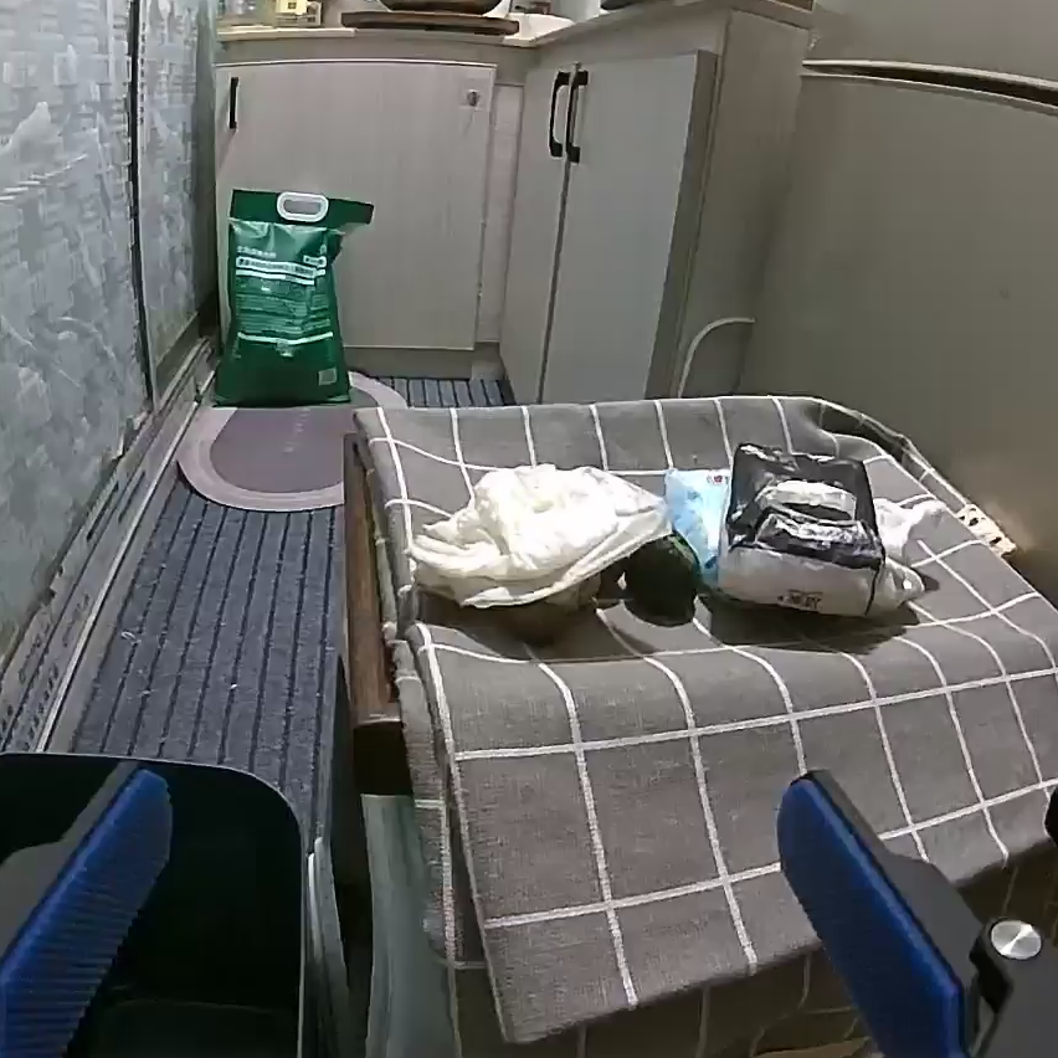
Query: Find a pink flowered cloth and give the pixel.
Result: not in this picture
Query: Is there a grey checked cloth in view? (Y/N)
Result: Y
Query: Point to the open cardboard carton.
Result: no open cardboard carton in this image
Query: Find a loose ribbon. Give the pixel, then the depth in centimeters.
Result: not in the image
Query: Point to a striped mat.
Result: [215, 630]
